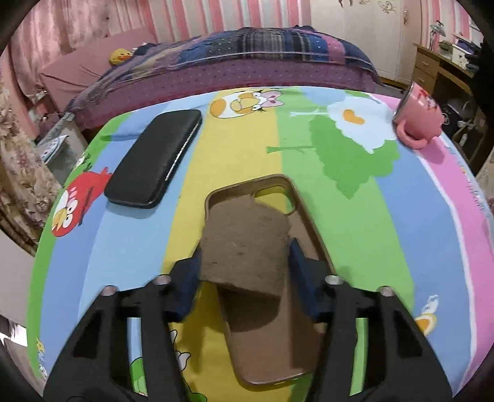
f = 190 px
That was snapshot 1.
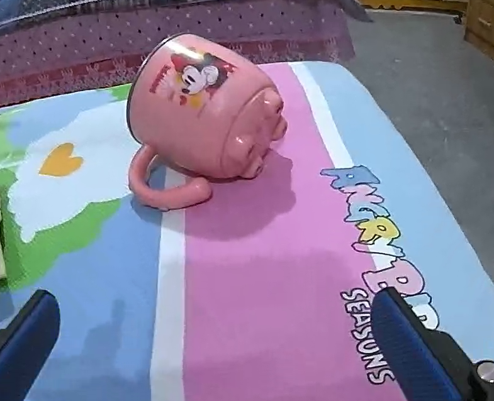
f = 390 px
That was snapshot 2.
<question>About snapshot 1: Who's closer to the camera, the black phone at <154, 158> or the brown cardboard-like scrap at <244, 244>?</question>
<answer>the brown cardboard-like scrap</answer>
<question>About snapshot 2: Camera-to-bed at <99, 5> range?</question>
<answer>around 0.810 m</answer>
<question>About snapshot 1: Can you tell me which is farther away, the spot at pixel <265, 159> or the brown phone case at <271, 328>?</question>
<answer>the spot at pixel <265, 159></answer>
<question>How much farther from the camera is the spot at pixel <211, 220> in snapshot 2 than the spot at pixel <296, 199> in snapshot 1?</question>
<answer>0.062 m</answer>
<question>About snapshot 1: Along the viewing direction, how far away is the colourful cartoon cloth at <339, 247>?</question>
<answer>around 0.124 m</answer>
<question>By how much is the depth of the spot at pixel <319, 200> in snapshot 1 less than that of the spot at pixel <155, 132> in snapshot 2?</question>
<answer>0.059 m</answer>
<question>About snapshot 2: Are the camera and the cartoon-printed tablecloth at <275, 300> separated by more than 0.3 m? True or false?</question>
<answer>false</answer>
